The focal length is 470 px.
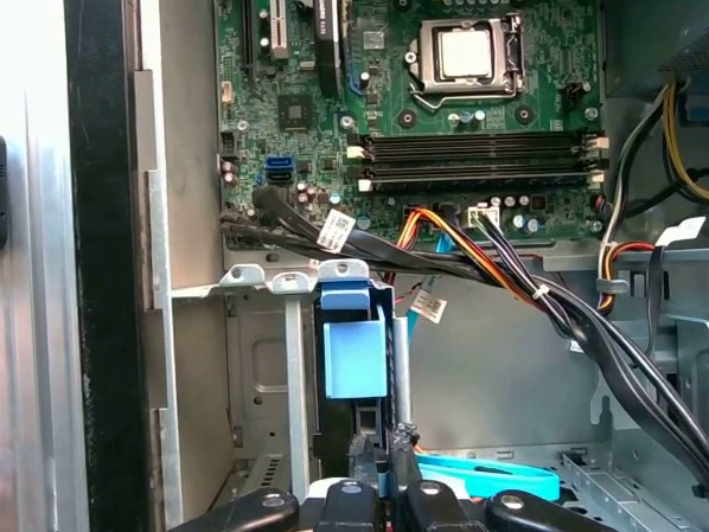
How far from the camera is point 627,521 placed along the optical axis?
230mm

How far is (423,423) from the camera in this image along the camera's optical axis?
1.048ft

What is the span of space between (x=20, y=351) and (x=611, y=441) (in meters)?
0.40

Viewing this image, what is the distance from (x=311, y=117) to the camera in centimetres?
29.8

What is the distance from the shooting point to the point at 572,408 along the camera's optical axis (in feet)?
1.05

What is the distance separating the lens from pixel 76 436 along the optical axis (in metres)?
0.32

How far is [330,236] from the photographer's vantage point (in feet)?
0.76

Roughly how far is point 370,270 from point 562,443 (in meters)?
0.20

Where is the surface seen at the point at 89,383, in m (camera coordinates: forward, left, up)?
(0.140, 0.081, -0.036)

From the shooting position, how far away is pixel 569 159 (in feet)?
0.96

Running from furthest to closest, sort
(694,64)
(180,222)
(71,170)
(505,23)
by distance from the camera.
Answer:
(505,23) > (694,64) > (180,222) > (71,170)

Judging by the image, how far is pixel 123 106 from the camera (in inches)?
5.56

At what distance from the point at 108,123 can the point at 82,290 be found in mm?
51

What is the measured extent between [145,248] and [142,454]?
0.06 meters

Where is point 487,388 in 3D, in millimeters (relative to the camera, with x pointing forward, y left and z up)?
(320, -91, -84)

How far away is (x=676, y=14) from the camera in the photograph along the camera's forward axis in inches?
9.64

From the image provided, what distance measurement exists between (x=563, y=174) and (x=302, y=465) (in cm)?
21.3

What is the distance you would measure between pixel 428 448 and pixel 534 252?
0.15 m

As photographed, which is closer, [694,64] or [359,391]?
[359,391]

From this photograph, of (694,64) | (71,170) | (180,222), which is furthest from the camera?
(694,64)

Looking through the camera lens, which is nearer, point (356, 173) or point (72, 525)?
point (356, 173)

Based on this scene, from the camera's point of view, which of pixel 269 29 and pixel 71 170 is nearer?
pixel 71 170

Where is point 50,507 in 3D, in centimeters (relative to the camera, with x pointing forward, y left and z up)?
(31.6, 21.0, -16.7)
